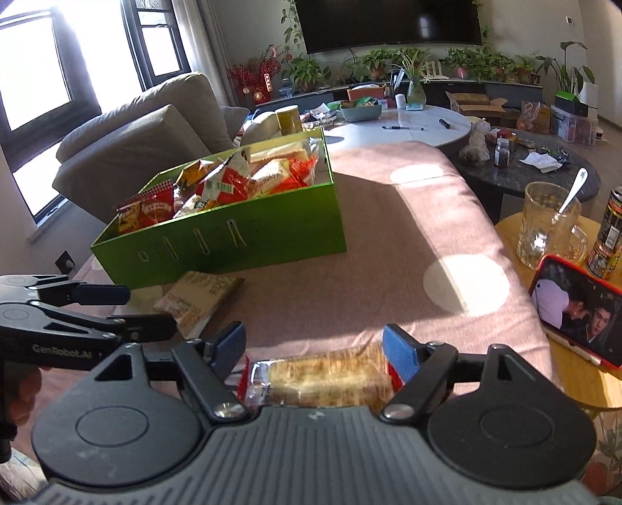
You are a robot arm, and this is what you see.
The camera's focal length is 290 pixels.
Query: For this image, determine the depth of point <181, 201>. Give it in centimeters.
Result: 29.6 cm
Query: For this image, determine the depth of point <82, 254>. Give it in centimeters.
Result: 99.8 cm
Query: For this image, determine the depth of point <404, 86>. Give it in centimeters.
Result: 114.4 cm
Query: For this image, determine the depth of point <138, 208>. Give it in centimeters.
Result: 27.8 cm
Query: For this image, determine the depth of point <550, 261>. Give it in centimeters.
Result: 23.8 cm
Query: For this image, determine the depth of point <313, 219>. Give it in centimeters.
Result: 23.9 cm
